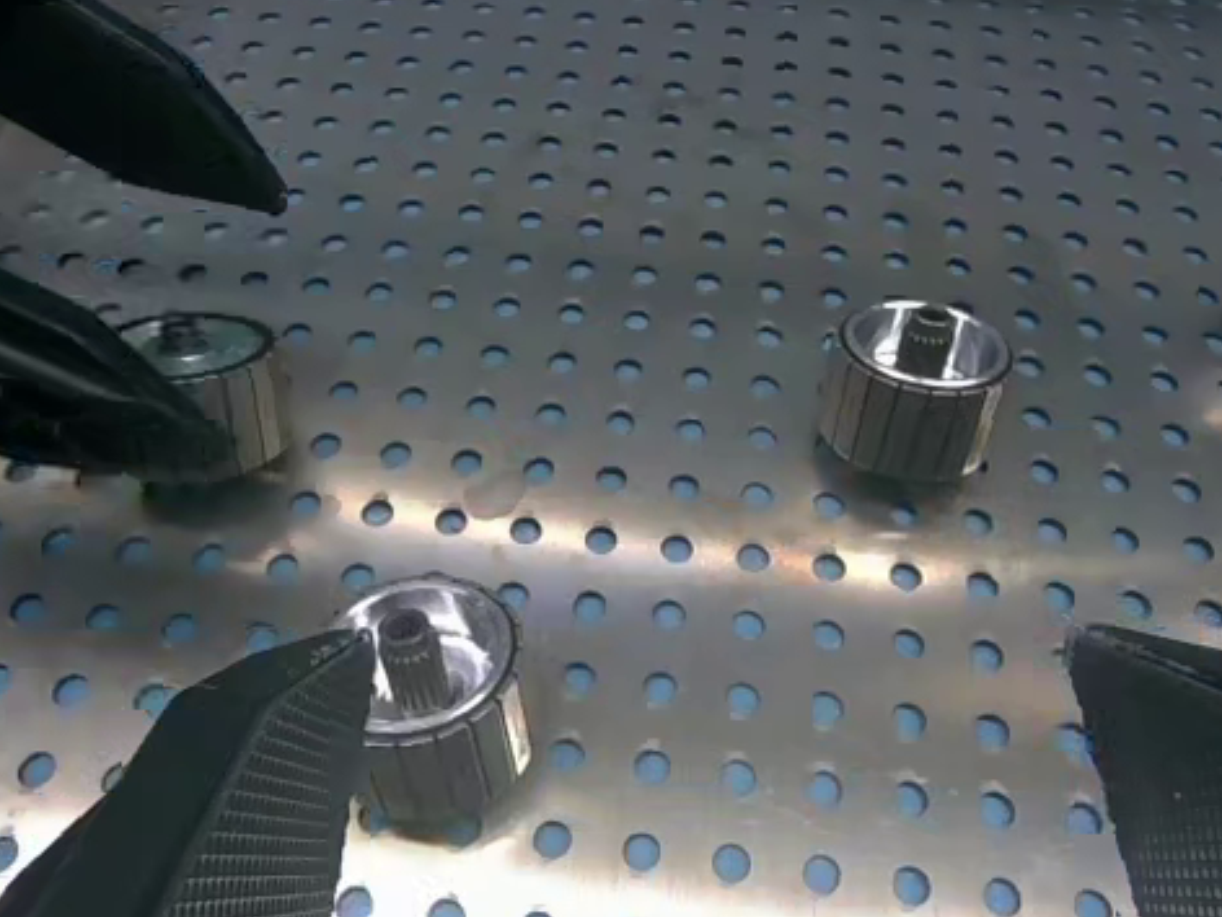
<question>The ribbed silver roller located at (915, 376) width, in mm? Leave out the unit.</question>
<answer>35</answer>
